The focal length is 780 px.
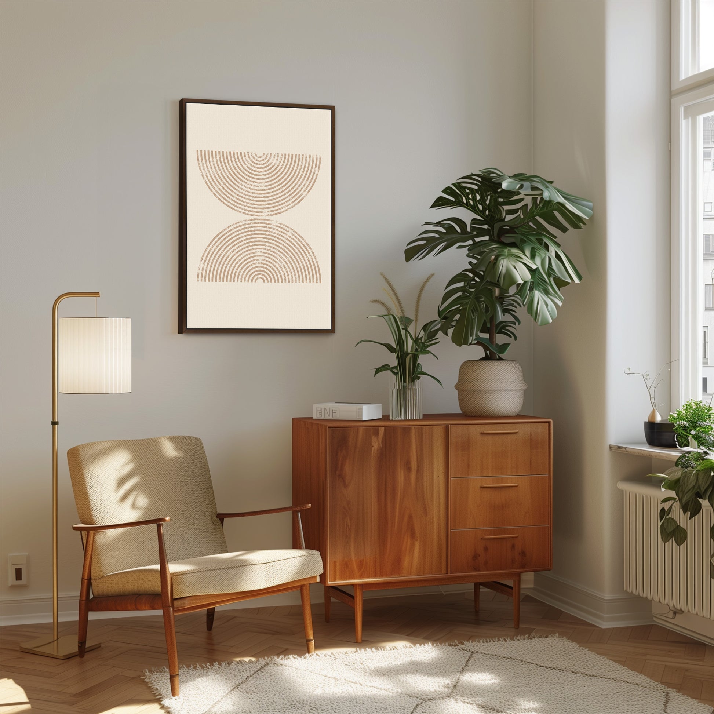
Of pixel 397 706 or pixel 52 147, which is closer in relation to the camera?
pixel 397 706

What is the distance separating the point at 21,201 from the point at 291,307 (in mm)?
1353

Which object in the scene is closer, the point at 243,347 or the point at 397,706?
the point at 397,706

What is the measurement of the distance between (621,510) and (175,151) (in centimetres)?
273

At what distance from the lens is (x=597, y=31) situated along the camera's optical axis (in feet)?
12.1

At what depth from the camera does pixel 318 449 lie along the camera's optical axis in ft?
11.2

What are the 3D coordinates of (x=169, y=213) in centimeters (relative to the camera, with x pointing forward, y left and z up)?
(383, 92, 70)

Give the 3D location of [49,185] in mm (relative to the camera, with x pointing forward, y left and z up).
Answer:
(3688, 1447, 806)

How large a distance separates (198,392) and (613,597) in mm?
2191

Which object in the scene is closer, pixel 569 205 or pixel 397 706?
pixel 397 706

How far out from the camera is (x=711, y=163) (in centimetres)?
350

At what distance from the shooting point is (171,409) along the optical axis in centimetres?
384

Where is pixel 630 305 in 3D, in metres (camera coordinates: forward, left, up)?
(3.65, -1.28, 0.24)

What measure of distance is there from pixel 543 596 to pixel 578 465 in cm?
78

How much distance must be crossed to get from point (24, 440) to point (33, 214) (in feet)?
3.47

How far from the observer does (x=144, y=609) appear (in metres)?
2.93

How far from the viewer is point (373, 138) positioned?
408 cm

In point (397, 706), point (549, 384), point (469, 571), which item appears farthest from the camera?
point (549, 384)

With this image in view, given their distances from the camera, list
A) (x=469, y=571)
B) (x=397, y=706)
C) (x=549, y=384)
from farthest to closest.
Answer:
(x=549, y=384) > (x=469, y=571) > (x=397, y=706)

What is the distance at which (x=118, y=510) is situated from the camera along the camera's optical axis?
326 cm

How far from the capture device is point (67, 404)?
372 cm

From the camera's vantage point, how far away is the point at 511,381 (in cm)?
369

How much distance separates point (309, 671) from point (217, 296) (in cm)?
181
